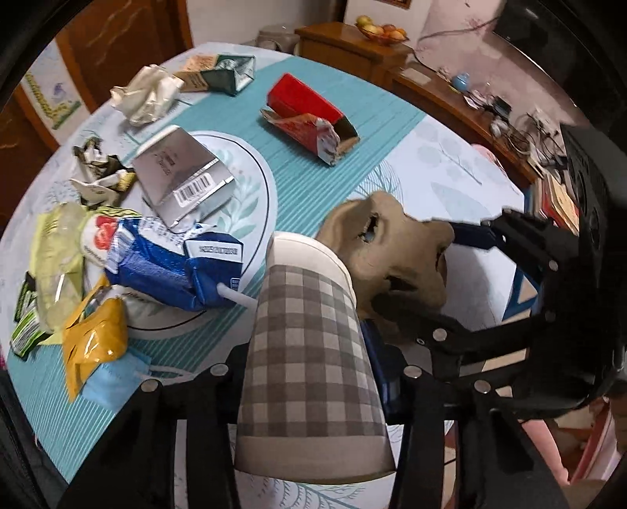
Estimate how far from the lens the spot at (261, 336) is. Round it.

approximately 8 centimetres

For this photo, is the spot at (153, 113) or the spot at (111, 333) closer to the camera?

the spot at (111, 333)

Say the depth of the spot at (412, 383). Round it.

approximately 7 centimetres

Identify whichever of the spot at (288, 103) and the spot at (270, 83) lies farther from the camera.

the spot at (270, 83)

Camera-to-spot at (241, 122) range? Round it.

approximately 21 centimetres

